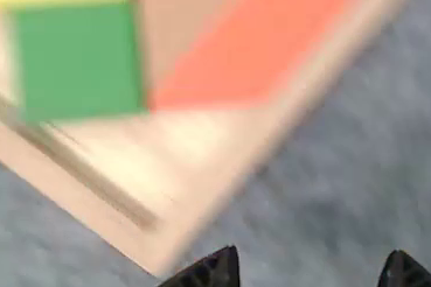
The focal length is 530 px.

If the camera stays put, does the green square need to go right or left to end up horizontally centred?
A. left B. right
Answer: B
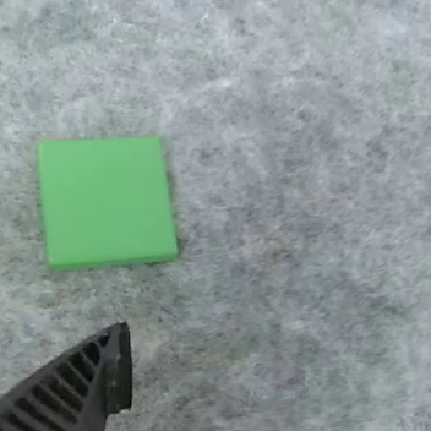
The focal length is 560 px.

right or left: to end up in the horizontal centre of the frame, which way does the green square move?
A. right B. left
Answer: A
